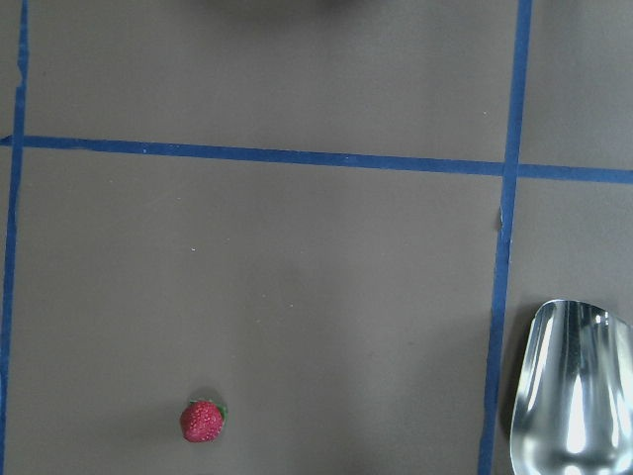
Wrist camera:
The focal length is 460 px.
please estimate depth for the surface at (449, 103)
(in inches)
13.6 in
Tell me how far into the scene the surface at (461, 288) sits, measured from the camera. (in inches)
13.6 in
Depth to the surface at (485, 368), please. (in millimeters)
346 mm
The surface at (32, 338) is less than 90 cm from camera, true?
Yep
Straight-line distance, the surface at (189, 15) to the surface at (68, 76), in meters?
0.112 m
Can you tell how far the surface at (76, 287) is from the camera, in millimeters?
378 mm
